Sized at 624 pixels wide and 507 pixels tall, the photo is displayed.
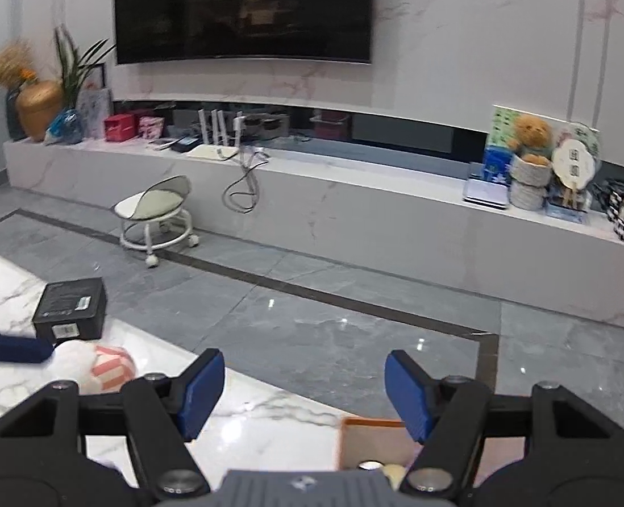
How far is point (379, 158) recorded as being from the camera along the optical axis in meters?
1.621

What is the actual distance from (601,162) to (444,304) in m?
0.801

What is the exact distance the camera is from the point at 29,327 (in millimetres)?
563

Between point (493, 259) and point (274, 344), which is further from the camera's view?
point (493, 259)

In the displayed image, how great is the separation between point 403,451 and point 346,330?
0.909m

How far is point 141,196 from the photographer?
5.131 feet

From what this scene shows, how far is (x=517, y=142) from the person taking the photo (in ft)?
4.222

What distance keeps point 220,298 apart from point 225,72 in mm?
974

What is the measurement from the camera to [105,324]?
58.4 centimetres

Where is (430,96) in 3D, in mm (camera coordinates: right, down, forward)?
(426, -562, 1421)

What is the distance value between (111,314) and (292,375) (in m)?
0.631

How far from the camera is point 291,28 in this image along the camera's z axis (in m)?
1.385

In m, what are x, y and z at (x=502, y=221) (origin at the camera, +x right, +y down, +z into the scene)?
(0.600, -0.100, 1.255)

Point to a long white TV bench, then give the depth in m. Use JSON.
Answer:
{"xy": [370, 198], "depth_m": 1.406}

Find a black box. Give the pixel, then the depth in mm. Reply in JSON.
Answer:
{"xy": [69, 309], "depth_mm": 539}

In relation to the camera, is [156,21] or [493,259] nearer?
[493,259]

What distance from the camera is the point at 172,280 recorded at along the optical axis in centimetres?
143.0

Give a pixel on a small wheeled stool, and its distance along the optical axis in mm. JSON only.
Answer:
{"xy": [158, 215], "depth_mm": 1479}

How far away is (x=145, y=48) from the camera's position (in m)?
1.644

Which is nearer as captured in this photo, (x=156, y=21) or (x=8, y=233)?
(x=156, y=21)
